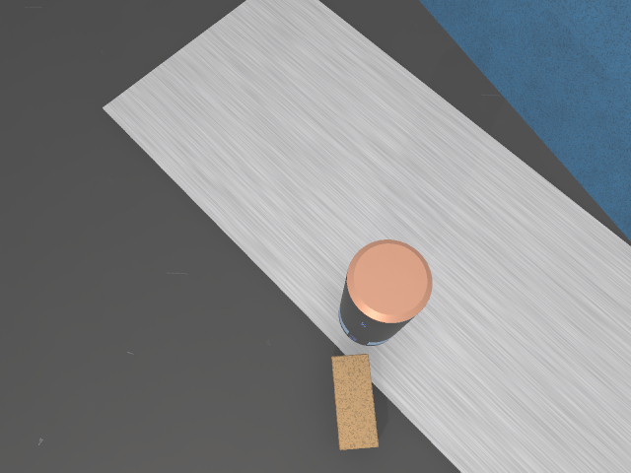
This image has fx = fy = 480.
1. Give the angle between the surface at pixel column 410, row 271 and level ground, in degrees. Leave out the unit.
0
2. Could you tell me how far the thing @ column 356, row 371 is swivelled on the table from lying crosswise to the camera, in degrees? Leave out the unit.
86
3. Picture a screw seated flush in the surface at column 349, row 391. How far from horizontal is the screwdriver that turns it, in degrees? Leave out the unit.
90
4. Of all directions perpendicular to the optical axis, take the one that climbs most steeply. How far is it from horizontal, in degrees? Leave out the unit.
19
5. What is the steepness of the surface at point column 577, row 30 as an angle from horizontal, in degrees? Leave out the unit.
90
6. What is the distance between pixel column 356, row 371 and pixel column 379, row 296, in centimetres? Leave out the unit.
12
